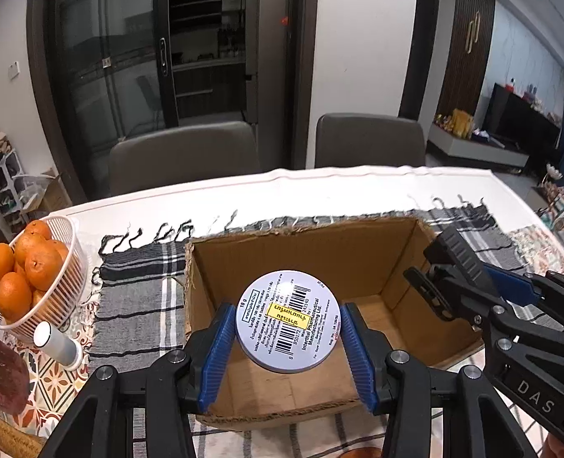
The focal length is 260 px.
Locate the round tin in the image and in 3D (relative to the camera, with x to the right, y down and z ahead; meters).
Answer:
(288,322), at (0.003, 0.041, 0.107)

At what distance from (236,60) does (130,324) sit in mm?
3106

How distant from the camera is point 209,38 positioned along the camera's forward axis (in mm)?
2511

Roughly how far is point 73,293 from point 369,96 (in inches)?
61.30

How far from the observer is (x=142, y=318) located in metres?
0.303

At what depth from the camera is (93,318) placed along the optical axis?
29.1 cm

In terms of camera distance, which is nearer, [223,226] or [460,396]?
[460,396]

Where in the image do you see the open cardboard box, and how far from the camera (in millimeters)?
[378,252], 264 millimeters

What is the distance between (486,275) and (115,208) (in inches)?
24.57

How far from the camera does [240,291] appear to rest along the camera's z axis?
262 mm

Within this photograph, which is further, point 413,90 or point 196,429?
point 413,90

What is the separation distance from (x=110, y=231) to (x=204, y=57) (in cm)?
321.9

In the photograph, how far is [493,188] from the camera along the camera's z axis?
0.615 m

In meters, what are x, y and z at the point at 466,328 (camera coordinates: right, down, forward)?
(0.167, 0.088, 0.175)

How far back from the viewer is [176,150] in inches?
20.90

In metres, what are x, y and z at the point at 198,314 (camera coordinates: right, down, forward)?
(-0.064, 0.065, 0.181)

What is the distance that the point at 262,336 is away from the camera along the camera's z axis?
10.3cm

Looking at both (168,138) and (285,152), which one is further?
(285,152)

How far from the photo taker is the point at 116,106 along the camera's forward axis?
109.7cm
